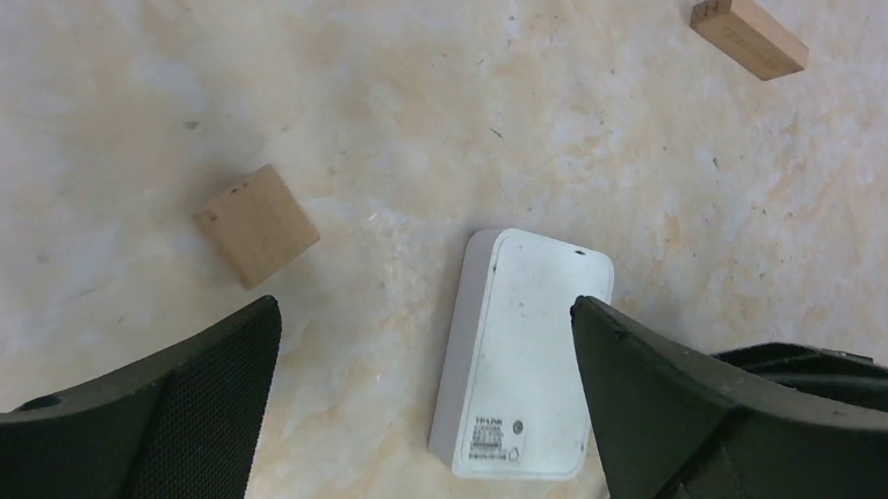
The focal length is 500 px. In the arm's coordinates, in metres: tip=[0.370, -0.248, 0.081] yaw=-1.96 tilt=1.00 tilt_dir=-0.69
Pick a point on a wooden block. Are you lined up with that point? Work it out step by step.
Wooden block: at (731, 21)
Going straight down, the gripper lands at: (363, 301)
Gap right in the picture ≈ 0.205 m
Gap up in the picture ≈ 0.152 m
Picture right, in the arm's axes = (cos(yaw), sin(yaw)) = (cos(-1.96), sin(-1.96)) = (-0.379, -0.925)
Picture up, in the arm's axes = (-sin(yaw), cos(yaw)) = (0.925, -0.379)
Move = gap right × picture right + gap up × picture up = 0.205 × (-0.379, -0.925) + 0.152 × (0.925, -0.379) = (0.063, -0.247) m
Goal = tip + move = (0.370, -0.248) + (0.063, -0.247) = (0.433, -0.495) m
Length of the move = √(0.063² + (-0.247)²) = 0.255 m
Lined up (within 0.02 m)? 0.255 ≥ 0.02, so no
